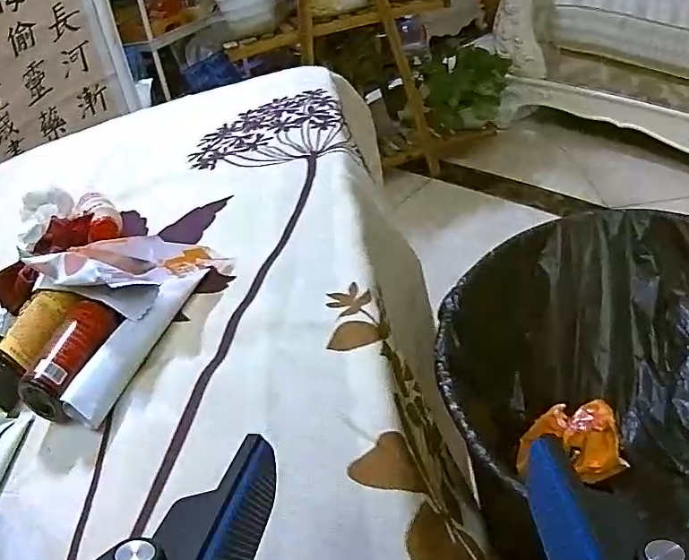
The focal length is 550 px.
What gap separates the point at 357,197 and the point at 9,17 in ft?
3.266

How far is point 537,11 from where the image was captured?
4.475ft

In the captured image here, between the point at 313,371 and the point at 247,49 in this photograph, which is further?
the point at 247,49

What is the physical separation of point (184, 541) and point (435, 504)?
103 mm

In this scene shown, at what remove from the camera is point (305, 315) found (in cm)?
21.7

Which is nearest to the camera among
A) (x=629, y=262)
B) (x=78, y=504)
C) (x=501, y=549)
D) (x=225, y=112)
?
(x=78, y=504)

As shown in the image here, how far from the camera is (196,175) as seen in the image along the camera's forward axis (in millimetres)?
344

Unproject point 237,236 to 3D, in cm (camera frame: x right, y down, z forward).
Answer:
(-5.4, -2.2, 27.4)

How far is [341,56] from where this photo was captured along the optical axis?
4.410ft

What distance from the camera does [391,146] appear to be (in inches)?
59.40

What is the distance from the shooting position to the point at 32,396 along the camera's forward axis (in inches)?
7.55

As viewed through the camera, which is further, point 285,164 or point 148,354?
point 285,164

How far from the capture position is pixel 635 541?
74mm

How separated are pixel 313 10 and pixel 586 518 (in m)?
1.303

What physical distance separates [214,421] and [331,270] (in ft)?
0.275

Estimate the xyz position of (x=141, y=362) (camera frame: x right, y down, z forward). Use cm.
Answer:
(-8.4, 3.3, 21.5)

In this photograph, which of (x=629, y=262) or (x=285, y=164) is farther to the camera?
(x=629, y=262)

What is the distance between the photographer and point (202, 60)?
56.14 inches

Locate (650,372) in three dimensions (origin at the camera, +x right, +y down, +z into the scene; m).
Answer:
(0.201, 0.060, 0.323)

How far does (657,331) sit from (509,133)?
139.4cm

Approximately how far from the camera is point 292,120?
0.375 m

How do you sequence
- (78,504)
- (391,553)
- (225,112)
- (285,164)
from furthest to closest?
1. (225,112)
2. (285,164)
3. (78,504)
4. (391,553)

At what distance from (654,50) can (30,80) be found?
1436mm
